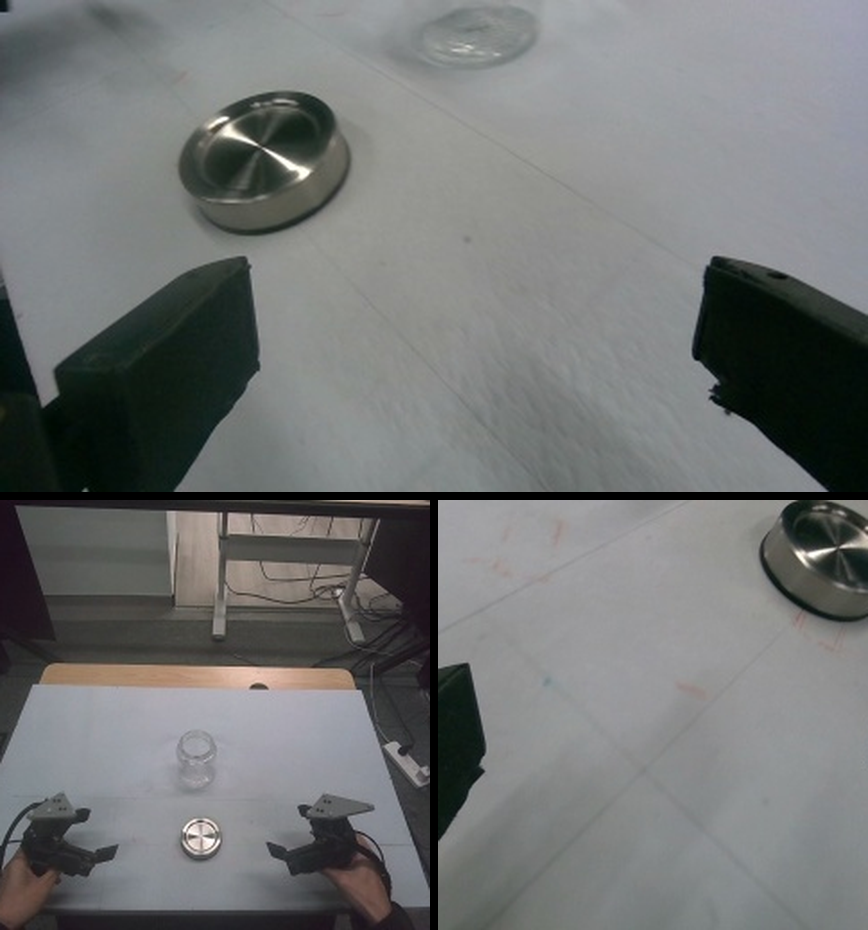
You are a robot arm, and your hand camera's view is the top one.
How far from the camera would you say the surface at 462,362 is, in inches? 5.9 inches
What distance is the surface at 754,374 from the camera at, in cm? 7.6 centimeters
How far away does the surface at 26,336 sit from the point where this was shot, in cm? 17.3 centimeters
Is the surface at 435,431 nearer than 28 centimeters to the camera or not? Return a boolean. True
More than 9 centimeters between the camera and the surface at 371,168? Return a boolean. True
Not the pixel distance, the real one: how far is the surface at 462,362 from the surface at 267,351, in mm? 70 millimeters
